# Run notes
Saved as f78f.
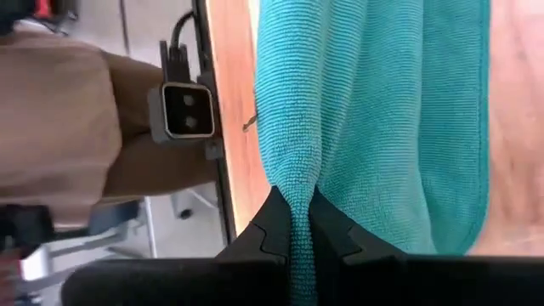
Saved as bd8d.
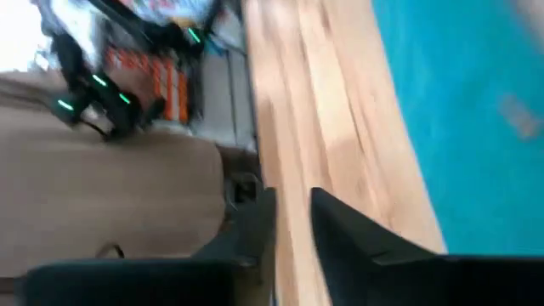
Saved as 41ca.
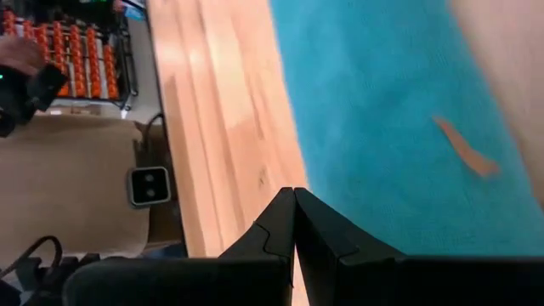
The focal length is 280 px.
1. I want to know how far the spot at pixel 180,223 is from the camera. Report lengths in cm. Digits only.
34.9
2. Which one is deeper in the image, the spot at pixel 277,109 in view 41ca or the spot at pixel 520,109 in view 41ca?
spot at pixel 277,109 in view 41ca
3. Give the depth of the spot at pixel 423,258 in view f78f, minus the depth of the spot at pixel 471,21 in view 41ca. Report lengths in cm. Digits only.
-6.9
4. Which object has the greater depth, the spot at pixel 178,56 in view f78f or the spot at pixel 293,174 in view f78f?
spot at pixel 178,56 in view f78f
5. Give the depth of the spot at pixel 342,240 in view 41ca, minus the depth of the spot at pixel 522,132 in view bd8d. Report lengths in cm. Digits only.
-8.4
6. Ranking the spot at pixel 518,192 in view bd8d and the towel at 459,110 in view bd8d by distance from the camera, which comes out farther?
towel at 459,110 in view bd8d
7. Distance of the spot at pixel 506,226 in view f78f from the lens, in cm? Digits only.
13.7
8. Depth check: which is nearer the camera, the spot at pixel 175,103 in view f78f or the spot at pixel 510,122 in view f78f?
spot at pixel 510,122 in view f78f
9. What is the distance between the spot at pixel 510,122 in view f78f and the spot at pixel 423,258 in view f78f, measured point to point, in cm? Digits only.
14.0
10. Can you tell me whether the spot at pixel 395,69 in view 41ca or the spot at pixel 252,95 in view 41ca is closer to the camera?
spot at pixel 395,69 in view 41ca
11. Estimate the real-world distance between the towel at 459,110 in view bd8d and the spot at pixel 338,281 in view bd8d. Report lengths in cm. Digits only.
15.6
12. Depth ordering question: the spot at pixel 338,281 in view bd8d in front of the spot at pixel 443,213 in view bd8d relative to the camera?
Yes
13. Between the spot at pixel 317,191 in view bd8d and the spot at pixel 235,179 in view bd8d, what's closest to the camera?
spot at pixel 317,191 in view bd8d
